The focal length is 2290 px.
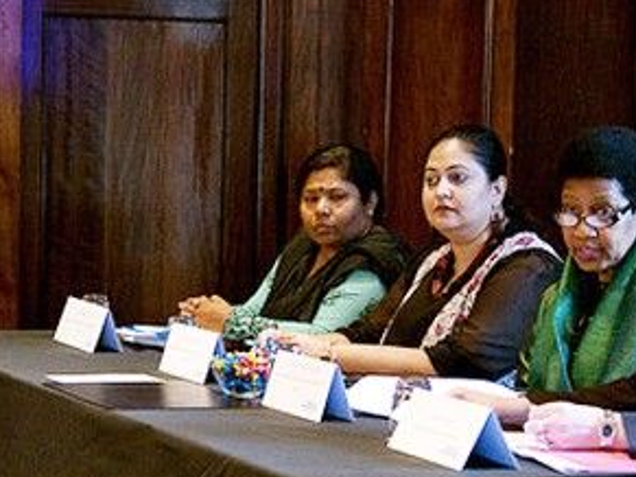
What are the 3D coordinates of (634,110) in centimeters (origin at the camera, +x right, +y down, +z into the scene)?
(84, -34, 615)

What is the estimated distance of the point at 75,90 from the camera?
6047mm

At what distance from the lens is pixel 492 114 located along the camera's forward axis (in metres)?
5.86

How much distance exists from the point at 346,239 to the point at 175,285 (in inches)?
32.3

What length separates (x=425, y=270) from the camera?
16.4ft

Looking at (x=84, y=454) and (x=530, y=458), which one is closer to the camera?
(x=530, y=458)

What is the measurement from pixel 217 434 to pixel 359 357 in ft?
4.24

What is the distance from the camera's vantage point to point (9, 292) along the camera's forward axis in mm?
5498

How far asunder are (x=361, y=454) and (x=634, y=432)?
380mm

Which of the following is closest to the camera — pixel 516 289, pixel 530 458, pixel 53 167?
pixel 530 458

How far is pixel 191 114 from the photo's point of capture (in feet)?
20.1

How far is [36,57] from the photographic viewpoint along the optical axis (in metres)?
5.99

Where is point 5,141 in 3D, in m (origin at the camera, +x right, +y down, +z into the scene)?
(-0.74, -0.23, 5.43)

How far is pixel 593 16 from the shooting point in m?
6.09

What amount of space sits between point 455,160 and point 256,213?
4.74ft

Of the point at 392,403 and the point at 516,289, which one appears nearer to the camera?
the point at 392,403

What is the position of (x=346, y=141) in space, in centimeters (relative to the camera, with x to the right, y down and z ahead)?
(8, -26, 622)

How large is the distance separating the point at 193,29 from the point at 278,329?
125 cm

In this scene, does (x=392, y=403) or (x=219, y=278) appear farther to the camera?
(x=219, y=278)

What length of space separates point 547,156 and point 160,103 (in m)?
1.03

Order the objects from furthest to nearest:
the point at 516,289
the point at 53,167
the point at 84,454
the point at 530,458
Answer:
the point at 53,167, the point at 516,289, the point at 84,454, the point at 530,458

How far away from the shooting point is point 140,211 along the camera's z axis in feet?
20.1

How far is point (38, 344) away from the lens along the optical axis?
4876mm
